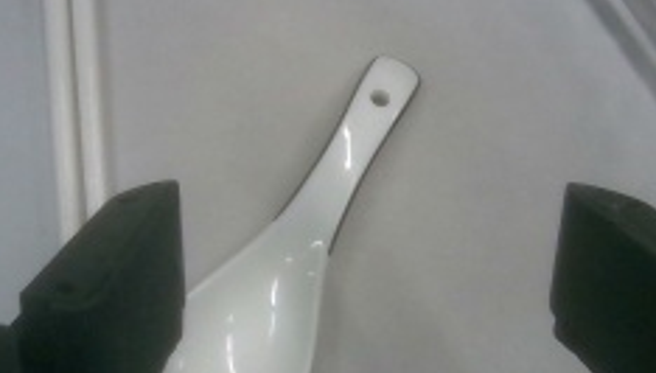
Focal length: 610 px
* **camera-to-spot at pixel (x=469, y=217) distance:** 19.1 cm
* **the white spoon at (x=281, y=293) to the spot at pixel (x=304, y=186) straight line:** 3.1 cm
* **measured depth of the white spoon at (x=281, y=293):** 16.7 cm
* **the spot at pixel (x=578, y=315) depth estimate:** 9.5 cm
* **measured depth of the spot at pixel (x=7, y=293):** 17.0 cm
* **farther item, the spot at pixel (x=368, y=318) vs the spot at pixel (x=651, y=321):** the spot at pixel (x=368, y=318)
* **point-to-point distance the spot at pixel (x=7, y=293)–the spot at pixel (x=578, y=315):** 15.0 cm
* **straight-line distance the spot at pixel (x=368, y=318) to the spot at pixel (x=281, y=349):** 3.0 cm
